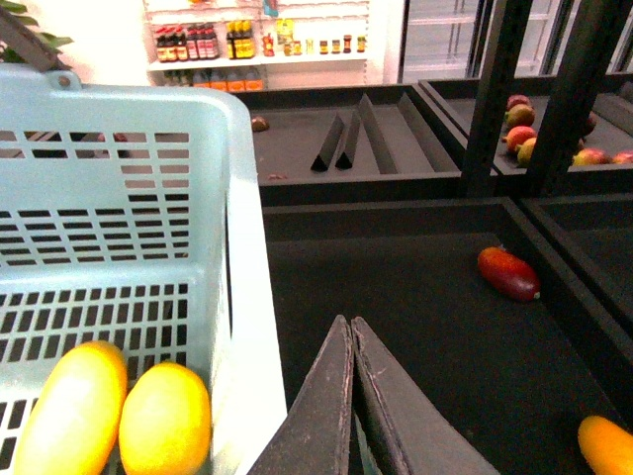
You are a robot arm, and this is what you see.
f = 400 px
Guess how far point (477, 311) is from the lens. (Unit: cm)
The camera is 64.9 cm from point (477, 311).
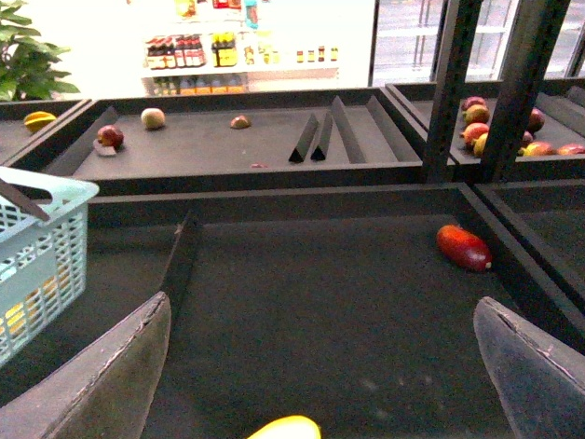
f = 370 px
Guess how far point (21, 314) is from the lens. (Unit: cm)
The camera is 49.1 cm from point (21, 314).
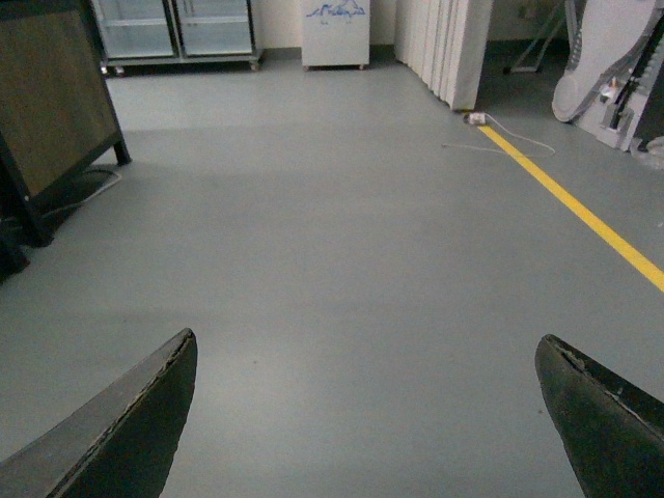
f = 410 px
Guess how far point (159, 354) is from the lens. (Unit: cm)
The camera is 8.6 cm from point (159, 354).
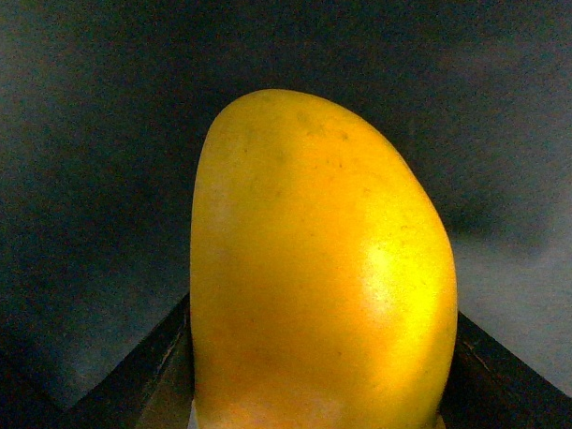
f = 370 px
Guess how far point (216, 227) is from the lens. (Unit: cm)
The camera is 7.1 cm from point (216, 227).
